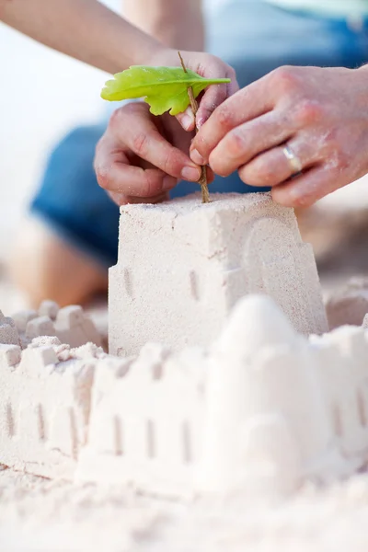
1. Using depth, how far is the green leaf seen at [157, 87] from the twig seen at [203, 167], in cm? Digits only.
6.8
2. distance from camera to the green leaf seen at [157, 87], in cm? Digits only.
72.0
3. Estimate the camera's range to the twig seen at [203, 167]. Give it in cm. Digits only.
74.4
